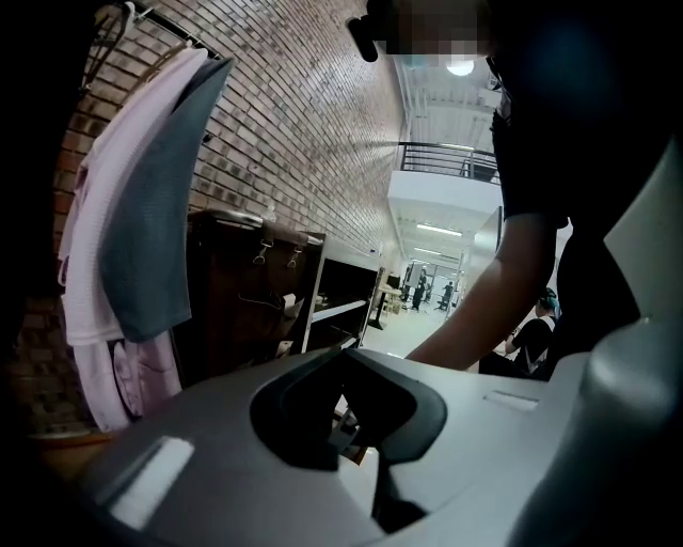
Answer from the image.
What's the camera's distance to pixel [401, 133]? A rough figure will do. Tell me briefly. Pixel [401, 133] sits about 3.0 meters away.
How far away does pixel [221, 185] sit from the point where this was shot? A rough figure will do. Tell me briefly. 0.5 meters.
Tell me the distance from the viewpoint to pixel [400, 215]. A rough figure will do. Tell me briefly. That's 3.6 meters.
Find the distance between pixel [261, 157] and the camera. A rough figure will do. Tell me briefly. Approximately 0.7 meters.
